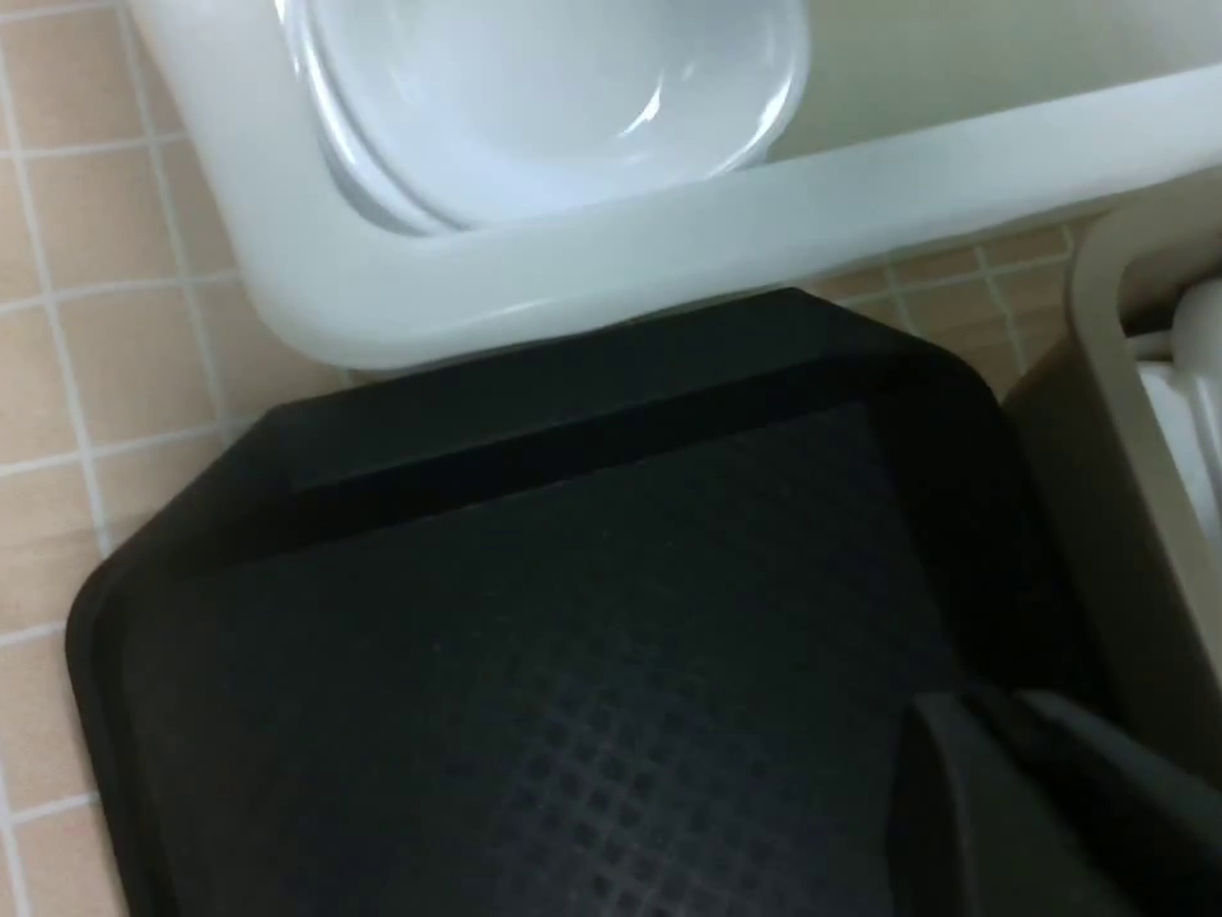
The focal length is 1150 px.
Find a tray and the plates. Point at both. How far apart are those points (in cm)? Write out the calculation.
Tray: pixel (555, 638), depth ≈ 35.0 cm
Plates: pixel (555, 88), depth ≈ 33.6 cm
Offset across the image ≈ 16.2 cm
Depth offset = 35.0 - 33.6 = 1.4 cm
Total distance = sqrt(offset across the image^2 + depth offset^2) = sqrt(16.2^2 + 1.4^2) = 16.3 cm
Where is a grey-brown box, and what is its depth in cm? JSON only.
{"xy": [1114, 419], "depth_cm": 30.9}
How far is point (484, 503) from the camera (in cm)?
35.5
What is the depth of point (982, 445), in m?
0.388
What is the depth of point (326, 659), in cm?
33.5
